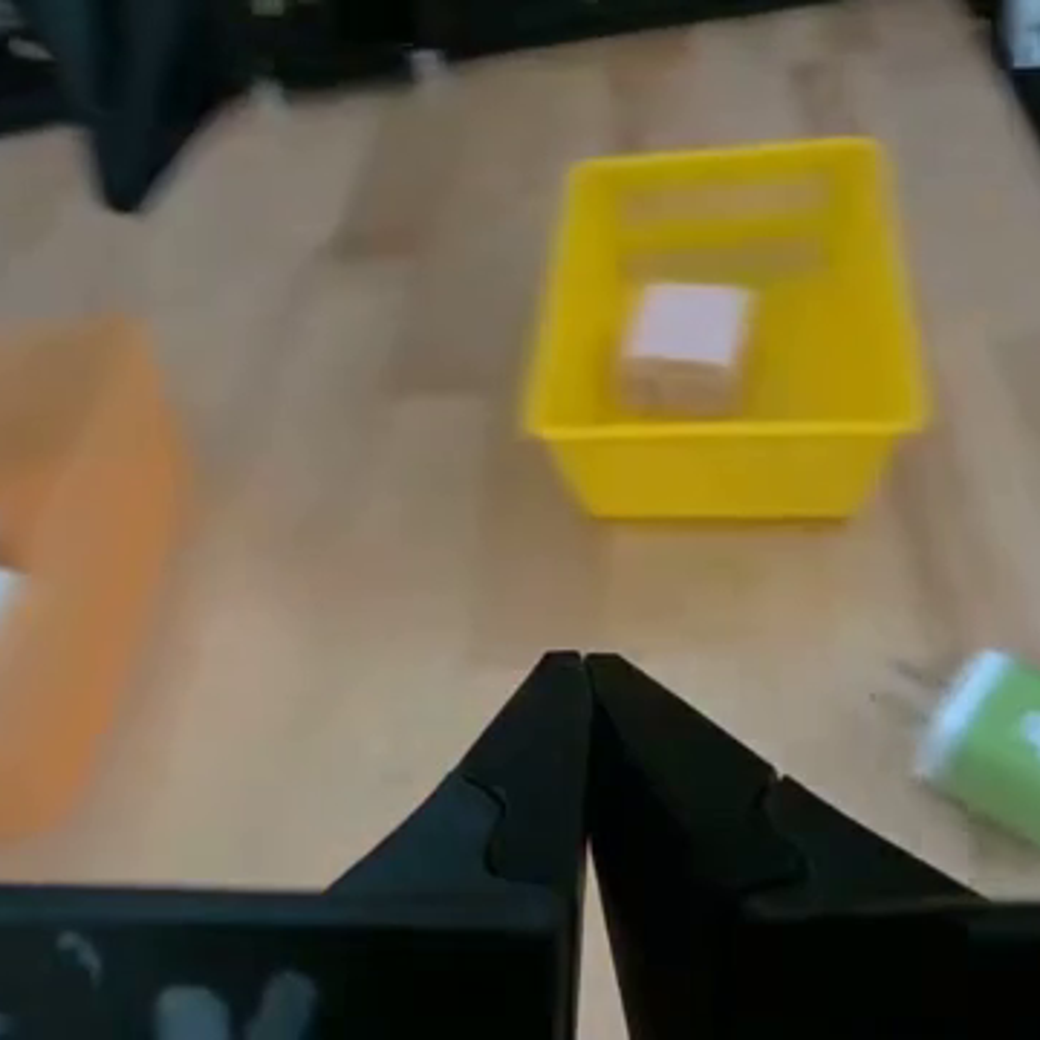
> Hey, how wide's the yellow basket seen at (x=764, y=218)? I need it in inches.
4.5 inches
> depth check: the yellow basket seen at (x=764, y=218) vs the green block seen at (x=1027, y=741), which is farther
The yellow basket
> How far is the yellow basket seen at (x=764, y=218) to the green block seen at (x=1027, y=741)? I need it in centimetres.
22.9 centimetres
